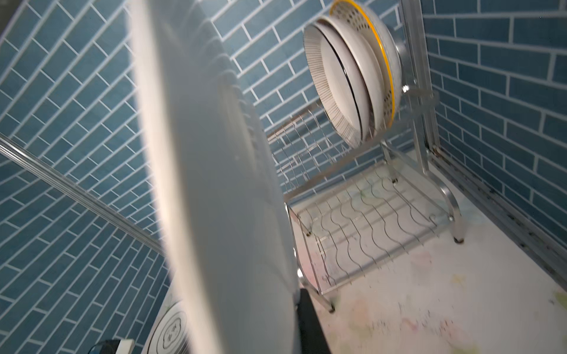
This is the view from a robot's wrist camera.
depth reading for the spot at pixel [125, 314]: 29.9 in
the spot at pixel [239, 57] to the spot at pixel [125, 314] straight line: 37.6 in
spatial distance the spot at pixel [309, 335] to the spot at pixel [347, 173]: 27.8 in
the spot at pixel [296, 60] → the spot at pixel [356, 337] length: 25.0 in
